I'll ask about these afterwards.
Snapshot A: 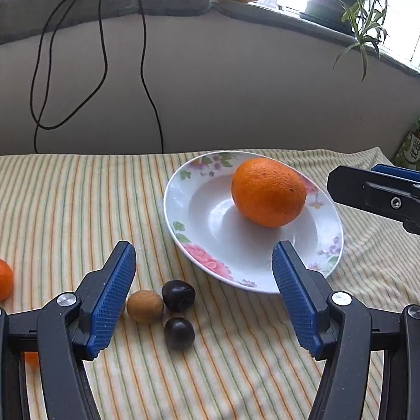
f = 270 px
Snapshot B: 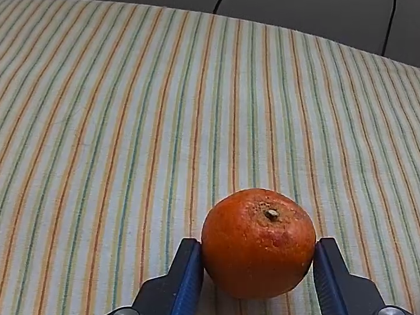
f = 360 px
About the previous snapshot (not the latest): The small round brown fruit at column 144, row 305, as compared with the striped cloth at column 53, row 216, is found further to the right in the image.
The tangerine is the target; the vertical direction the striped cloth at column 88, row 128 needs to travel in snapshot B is down.
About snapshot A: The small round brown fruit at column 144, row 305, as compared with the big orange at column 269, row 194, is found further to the left in the image.
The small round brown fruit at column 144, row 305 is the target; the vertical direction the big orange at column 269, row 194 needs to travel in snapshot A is down.
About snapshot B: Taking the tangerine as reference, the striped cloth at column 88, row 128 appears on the left side in the photo.
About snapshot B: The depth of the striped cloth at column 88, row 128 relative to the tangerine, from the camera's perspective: farther.
